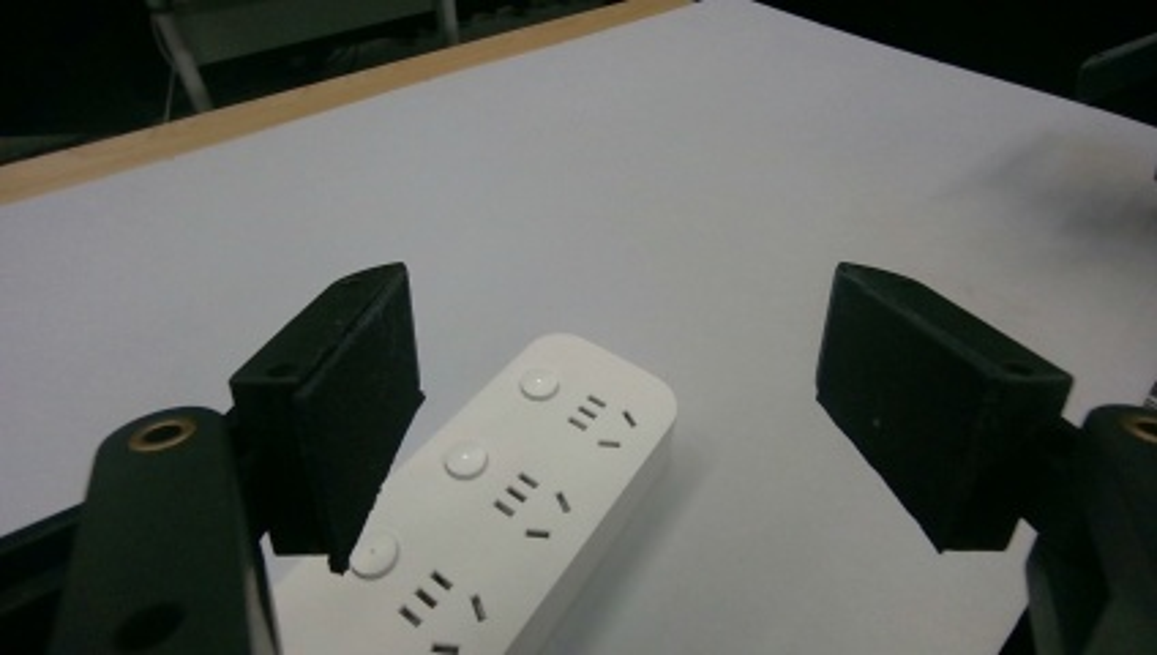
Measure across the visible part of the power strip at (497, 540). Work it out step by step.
Physical size ≈ 7.0 cm
Opposite edges: (416, 455), (563, 609)
Size in the image = √((563 - 416)² + (609 - 455)²) = 213 px
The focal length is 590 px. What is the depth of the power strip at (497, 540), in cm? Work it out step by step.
Depth = focal length · physical size / size in the image = 590 · 7.0 / 213 = 19.4 cm
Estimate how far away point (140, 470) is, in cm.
6.3
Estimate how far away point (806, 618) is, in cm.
19.7
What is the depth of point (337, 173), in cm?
39.4
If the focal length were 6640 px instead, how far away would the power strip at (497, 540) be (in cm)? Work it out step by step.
Depth = focal length · physical size / size in the image = 6640 · 7.0 / 213 = 218.2 cm
